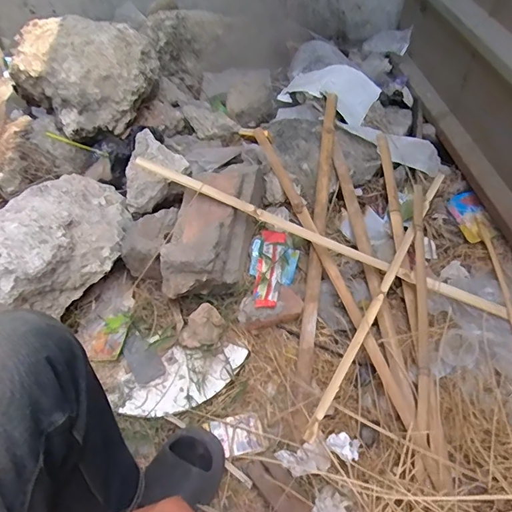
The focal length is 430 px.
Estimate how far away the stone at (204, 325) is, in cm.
88.6
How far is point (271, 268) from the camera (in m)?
0.940
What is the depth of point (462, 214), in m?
1.053
